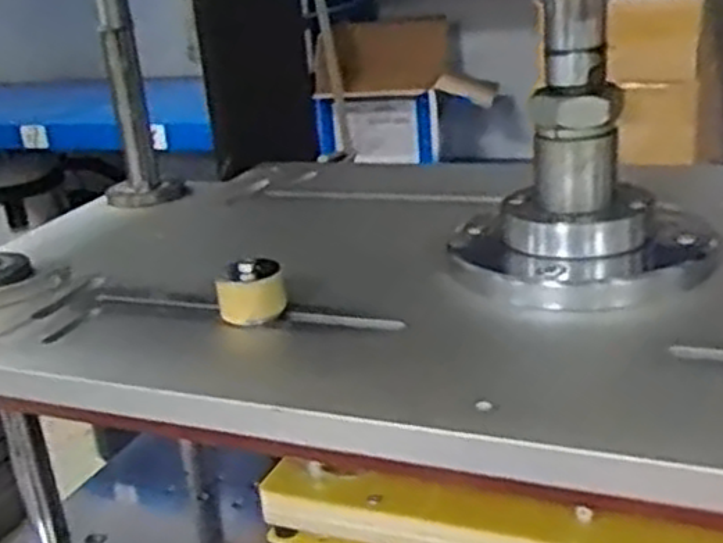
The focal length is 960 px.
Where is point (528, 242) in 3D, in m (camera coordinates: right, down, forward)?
(0.085, -0.015, 0.501)

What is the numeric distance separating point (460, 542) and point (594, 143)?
0.667 feet

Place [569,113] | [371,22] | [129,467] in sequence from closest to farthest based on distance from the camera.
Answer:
[569,113] < [129,467] < [371,22]

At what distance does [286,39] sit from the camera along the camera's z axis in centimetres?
78.3

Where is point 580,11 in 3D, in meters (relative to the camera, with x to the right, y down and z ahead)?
(0.104, -0.123, 0.472)

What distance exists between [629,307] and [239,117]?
39.2 centimetres

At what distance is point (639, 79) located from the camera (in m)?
1.496

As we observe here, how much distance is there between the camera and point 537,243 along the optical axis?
0.496 meters

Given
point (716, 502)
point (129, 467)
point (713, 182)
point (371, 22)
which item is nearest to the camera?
point (716, 502)

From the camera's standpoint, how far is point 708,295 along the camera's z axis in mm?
463

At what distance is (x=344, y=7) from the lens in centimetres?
176.2

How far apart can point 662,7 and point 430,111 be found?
1.345ft

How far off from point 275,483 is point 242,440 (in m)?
0.053

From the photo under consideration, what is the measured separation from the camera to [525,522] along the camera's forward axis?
414 millimetres

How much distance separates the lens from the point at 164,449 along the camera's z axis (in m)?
0.723

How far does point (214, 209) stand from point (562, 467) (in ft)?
1.239

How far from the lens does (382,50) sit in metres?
1.872

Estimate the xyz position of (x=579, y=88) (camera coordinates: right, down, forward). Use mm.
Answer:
(105, -88, 477)

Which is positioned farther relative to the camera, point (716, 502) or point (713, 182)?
point (713, 182)

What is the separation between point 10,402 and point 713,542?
1.052 feet

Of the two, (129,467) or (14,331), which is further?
(129,467)

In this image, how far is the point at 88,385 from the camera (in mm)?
437
